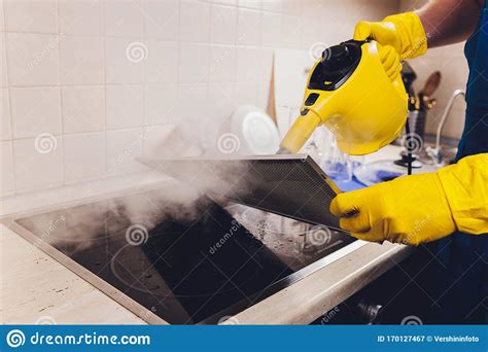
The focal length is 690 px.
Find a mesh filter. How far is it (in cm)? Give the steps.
Pixel: (260, 182)
Edge pixels: (139, 160), (333, 197)
Apparent size = √((333 - 139)² + (197 - 160)²) = 197 px
Actual size ≈ 34.0 cm
Depth = focal length × actual size / apparent size = 690 × 34.0 / 197 = 119.1 cm
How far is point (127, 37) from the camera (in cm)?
144.6
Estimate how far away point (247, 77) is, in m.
1.762
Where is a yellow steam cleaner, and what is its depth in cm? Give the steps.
Pixel: (350, 101)
Edge pixels: (278, 152), (398, 62)
Apparent size = √((398 - 278)² + (152 - 62)²) = 150 px
Actual size ≈ 26.4 cm
Depth = focal length × actual size / apparent size = 690 × 26.4 / 150 = 121.4 cm
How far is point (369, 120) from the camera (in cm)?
123.0
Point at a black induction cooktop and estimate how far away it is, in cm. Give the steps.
Pixel: (186, 252)
Edge pixels: (16, 221), (347, 243)
Apparent size = √((347 - 16)² + (243 - 221)²) = 332 px
Actual size ≈ 58.6 cm
Depth = focal length × actual size / apparent size = 690 × 58.6 / 332 = 121.8 cm
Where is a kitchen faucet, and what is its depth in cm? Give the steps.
Pixel: (444, 117)
Edge pixels: (436, 165), (456, 90)
Apparent size = √((456 - 436)² + (165 - 90)²) = 78 px
Actual size ≈ 21.6 cm
Depth = focal length × actual size / apparent size = 690 × 21.6 / 78 = 191.1 cm
